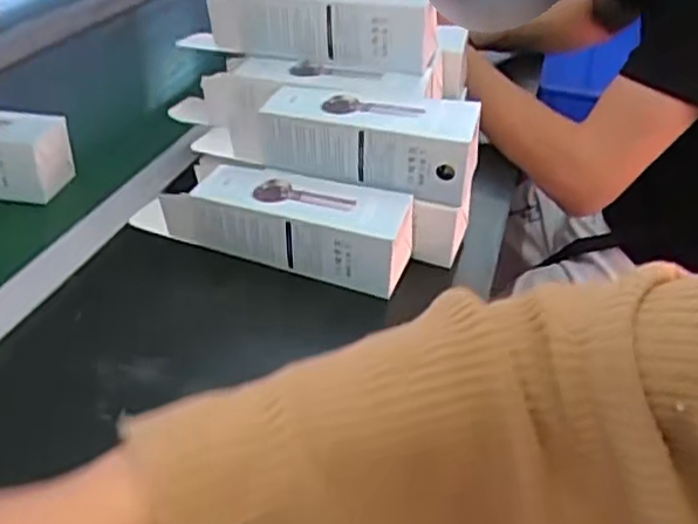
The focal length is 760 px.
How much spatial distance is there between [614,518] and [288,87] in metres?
0.422

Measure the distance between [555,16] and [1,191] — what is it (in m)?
0.845

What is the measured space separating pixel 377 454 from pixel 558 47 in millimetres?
1001

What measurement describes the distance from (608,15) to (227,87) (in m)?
0.796

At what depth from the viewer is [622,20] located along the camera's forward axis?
124.4 centimetres

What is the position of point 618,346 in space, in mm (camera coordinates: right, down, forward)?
(112, 35, 317)

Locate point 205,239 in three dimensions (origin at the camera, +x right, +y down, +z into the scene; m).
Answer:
(-0.115, -0.018, 0.609)

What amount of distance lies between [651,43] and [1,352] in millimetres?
668

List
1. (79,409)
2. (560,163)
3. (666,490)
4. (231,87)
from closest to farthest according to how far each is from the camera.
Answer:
1. (666,490)
2. (79,409)
3. (231,87)
4. (560,163)

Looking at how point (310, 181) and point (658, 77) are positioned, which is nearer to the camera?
point (310, 181)

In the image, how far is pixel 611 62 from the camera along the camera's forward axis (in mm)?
1142

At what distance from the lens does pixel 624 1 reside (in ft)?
4.018

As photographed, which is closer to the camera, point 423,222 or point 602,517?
point 602,517

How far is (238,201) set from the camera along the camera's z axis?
56.9cm

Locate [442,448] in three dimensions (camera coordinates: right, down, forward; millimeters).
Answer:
(41, 82, 335)

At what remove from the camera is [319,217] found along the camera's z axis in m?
0.559

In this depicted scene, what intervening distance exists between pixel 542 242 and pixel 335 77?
559 mm

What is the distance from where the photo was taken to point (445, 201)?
23.27 inches

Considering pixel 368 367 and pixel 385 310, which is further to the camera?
pixel 385 310

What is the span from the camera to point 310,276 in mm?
592

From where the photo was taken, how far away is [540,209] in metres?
1.121

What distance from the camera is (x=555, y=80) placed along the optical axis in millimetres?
1122

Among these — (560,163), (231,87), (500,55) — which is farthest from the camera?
(500,55)
